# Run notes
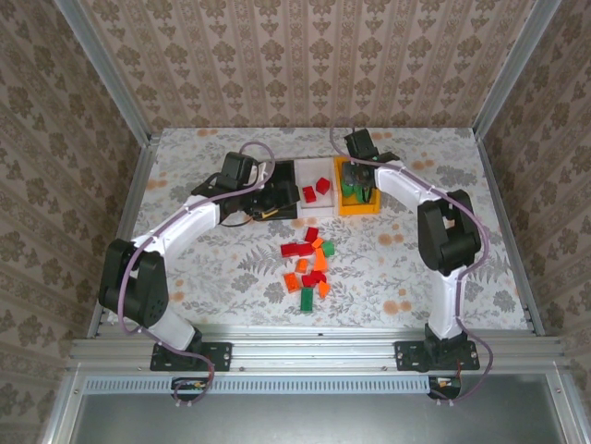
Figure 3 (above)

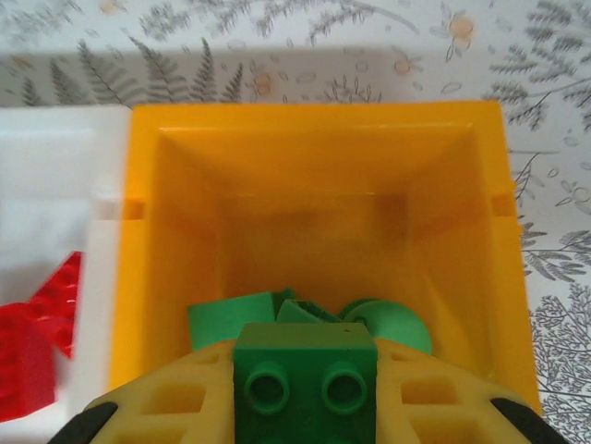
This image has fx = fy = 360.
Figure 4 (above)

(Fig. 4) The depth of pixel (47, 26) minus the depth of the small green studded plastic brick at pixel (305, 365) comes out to 139 mm.
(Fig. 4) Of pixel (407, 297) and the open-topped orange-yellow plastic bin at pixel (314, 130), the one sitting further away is pixel (407, 297).
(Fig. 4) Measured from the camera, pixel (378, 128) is 115 mm away.
